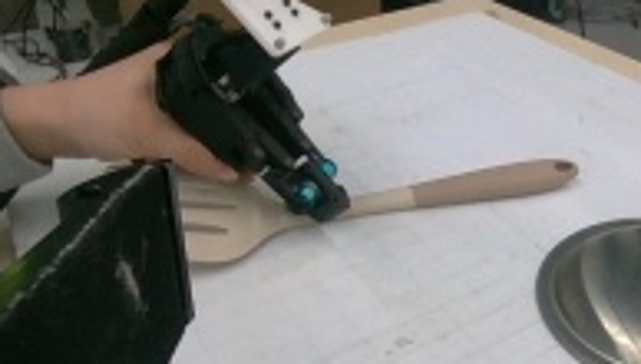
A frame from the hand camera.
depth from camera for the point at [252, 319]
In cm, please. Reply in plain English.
The point at [252, 319] lies at roughly 39.6 centimetres from the camera.
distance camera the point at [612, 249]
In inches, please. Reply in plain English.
The depth of the point at [612, 249] is 15.6 inches.
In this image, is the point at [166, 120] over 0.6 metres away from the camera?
No.
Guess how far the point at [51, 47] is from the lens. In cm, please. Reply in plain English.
Along the camera's viewing axis, the point at [51, 47] is 253.3 centimetres out.
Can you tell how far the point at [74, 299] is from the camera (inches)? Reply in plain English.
Along the camera's viewing axis, the point at [74, 299] is 2.8 inches out.
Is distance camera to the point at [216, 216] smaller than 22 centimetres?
No.
